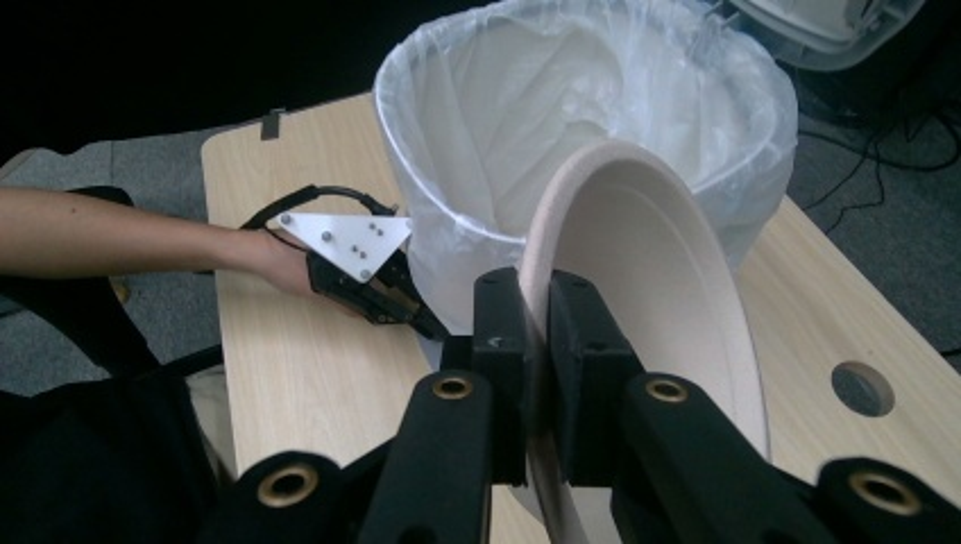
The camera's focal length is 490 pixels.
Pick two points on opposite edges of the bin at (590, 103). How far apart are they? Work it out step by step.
Physical size ≈ 21.4 cm
Opposite edges: (399, 187), (795, 90)
Size in pixels = √((795 - 399)² + (187 - 90)²) = 408 px
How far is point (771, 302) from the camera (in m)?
0.47
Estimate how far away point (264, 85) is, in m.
1.28
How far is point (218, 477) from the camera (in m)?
0.47
